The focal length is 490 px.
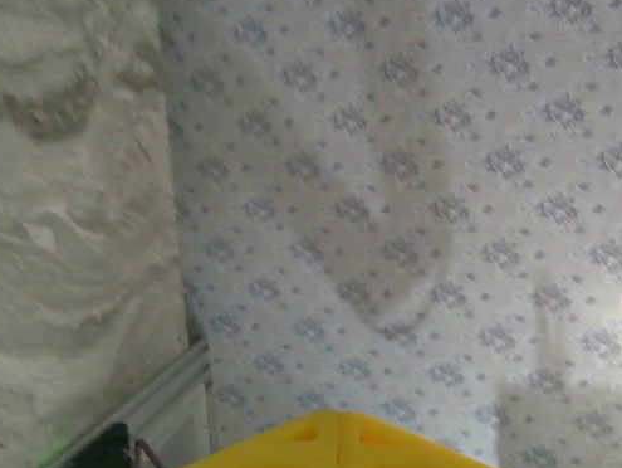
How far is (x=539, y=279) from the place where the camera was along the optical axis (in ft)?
2.036

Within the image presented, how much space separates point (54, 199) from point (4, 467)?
0.230 meters

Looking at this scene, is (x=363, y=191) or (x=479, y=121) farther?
(x=363, y=191)

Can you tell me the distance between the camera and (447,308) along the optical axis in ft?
2.160

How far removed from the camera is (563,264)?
24.00 inches

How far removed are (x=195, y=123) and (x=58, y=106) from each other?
0.816 ft

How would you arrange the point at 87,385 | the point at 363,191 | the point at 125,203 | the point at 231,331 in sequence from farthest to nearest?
the point at 231,331
the point at 363,191
the point at 125,203
the point at 87,385

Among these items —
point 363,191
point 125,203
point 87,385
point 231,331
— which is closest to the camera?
point 87,385

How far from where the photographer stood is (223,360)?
0.757 meters

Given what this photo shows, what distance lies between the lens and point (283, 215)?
69.1cm

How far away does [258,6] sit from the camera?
2.129ft

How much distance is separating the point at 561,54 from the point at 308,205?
1.177 ft

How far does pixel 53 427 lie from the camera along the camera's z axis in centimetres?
45.3

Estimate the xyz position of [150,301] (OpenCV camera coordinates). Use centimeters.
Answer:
(-19.6, 8.2, 60.5)

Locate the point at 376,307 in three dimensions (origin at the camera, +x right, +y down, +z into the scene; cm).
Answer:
(9.1, 10.3, 68.2)

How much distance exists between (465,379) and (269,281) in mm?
309

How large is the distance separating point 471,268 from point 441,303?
2.47 inches

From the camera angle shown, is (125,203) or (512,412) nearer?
(125,203)

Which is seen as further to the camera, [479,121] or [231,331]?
[231,331]

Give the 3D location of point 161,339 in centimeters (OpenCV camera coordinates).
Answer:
(-19.0, 13.4, 63.0)

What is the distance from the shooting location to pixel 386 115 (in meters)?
0.633

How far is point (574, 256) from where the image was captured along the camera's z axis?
605mm

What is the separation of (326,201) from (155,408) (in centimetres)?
34.4
